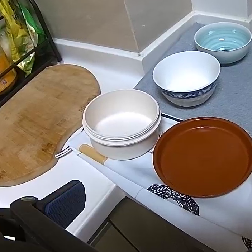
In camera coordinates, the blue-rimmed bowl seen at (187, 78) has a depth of 48.7 centimetres.
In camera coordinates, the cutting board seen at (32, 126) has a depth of 54.5 centimetres.
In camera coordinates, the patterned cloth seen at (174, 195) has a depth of 35.2 centimetres.
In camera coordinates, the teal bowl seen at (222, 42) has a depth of 55.0 centimetres.
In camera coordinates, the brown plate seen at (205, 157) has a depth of 38.3 centimetres.
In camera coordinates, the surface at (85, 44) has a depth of 63.9 centimetres.
